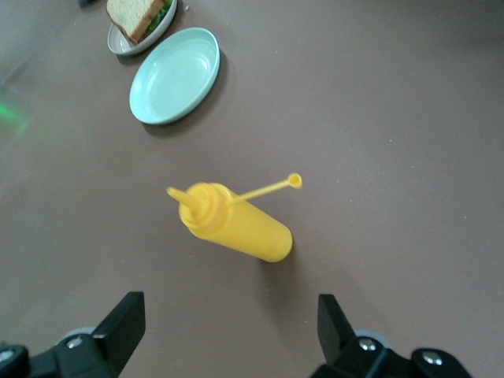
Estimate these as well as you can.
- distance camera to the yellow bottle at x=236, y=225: 0.253 metres
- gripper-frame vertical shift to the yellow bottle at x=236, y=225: Up by 0.020 metres
